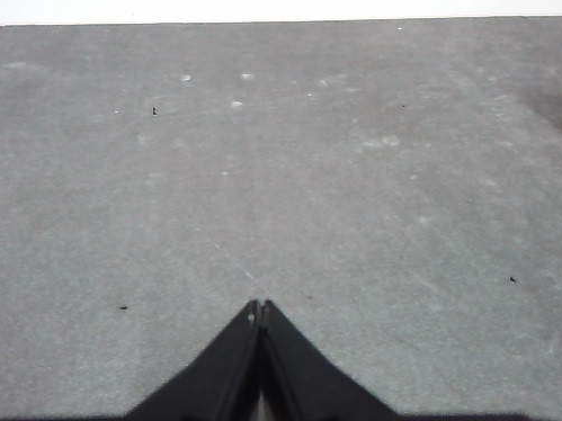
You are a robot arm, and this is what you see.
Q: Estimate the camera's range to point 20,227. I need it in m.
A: about 0.322 m
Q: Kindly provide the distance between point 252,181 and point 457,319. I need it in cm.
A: about 17.3 cm
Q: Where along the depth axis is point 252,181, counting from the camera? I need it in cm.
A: about 37.9 cm
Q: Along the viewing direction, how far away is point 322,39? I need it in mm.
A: about 659 mm
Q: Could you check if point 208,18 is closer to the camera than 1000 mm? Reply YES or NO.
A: YES
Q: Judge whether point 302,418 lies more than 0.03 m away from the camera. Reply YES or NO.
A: YES
